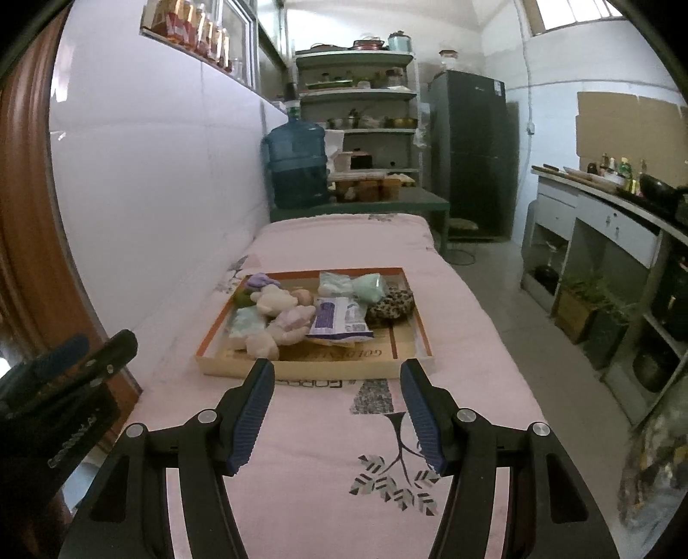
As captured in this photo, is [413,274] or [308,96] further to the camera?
[308,96]

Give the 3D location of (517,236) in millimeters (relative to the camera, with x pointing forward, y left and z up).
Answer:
(1981, -1621, 528)

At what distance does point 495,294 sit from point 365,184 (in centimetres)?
96.8

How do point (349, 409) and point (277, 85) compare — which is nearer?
point (349, 409)

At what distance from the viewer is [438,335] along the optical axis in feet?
1.170

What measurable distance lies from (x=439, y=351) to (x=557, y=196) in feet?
4.105

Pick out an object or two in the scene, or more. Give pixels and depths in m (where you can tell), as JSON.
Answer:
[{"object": "purple-and-white packet", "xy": [339, 318], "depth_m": 0.324}, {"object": "light green tissue pack", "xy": [244, 324], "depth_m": 0.358}, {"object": "pale pink plush", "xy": [295, 320], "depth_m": 0.324}, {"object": "leopard-print pouch", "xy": [394, 302], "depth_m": 0.376}, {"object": "cream plush toy", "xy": [271, 298], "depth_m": 0.375}, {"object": "counter", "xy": [610, 206]}]

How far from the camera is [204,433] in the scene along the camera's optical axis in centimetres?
6.5

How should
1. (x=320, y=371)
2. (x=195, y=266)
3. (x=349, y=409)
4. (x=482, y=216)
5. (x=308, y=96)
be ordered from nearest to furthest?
(x=349, y=409) < (x=320, y=371) < (x=195, y=266) < (x=308, y=96) < (x=482, y=216)

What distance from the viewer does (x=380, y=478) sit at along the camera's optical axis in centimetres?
19.4

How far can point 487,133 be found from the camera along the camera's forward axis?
1.595 metres

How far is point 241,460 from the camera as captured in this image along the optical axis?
0.226 ft

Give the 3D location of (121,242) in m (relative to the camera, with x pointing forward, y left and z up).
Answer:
(0.274, 0.305, 0.073)

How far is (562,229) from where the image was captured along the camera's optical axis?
36.80 inches

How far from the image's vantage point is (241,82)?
663 millimetres

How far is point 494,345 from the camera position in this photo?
12.81 inches

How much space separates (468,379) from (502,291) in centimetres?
137.2

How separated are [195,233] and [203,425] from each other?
1.709 feet
